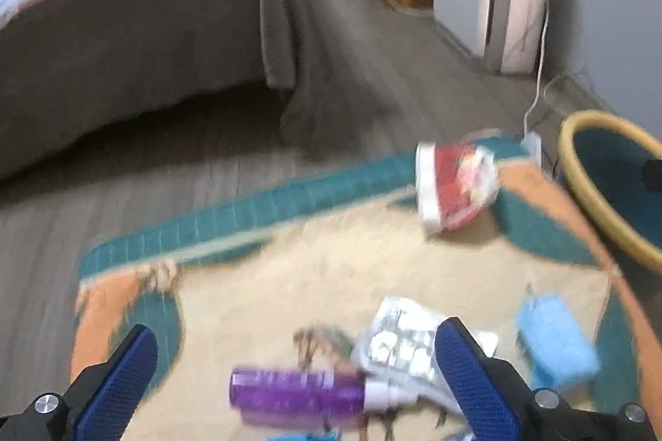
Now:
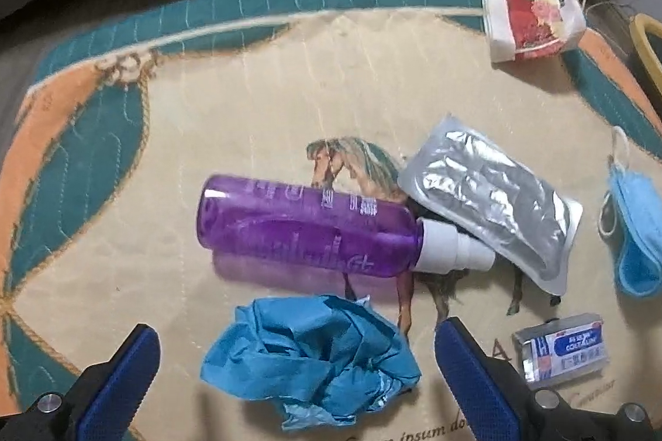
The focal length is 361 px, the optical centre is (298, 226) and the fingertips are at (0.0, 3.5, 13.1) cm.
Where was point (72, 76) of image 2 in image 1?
[119, 282]
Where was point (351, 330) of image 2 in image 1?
out of view
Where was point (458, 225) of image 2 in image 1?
[390, 380]
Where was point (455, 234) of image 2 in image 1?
[387, 388]
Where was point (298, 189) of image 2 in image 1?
[287, 375]
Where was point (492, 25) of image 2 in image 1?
[423, 206]
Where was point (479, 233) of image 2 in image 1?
[406, 382]
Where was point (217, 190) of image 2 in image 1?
[239, 379]
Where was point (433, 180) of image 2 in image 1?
[374, 352]
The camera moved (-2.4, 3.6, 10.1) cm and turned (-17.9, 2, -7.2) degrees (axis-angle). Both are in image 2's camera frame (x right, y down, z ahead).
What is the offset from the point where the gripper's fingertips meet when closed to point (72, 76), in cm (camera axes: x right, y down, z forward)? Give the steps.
In image 1: (119, 282)
Lens distortion: too large to triangulate
Depth: about 20.0 cm
Right of the camera: about -15.8 cm
Down from the camera: about -10.5 cm
From the fingertips = (right, down, depth) - fingertips = (-15.8, -10.5, 20.0) - (0.0, 3.5, 13.1) = (-15.8, -14.0, 6.9) cm
If I closed now, would that point be between the fingertips? no
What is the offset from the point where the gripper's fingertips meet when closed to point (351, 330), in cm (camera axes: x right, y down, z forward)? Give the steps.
In image 1: out of view, so can't triangulate
Depth: about 11.6 cm
Right of the camera: about 1.8 cm
Down from the camera: about 3.5 cm
From the fingertips = (right, down, depth) - fingertips = (1.8, 3.5, 11.6) - (0.0, 3.5, 13.1) = (1.8, 0.0, -1.5) cm
If I closed now, would that point be between the fingertips? yes
